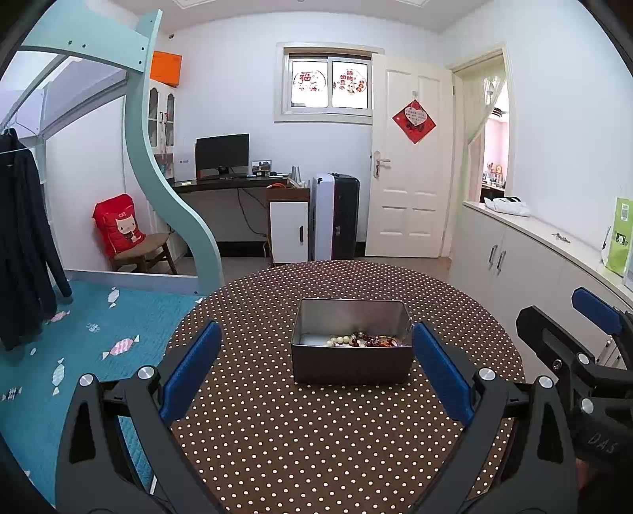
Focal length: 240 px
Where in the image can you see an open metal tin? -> (349, 366)
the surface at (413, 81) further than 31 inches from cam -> Yep
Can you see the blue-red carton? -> Nope
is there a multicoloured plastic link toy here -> Nope
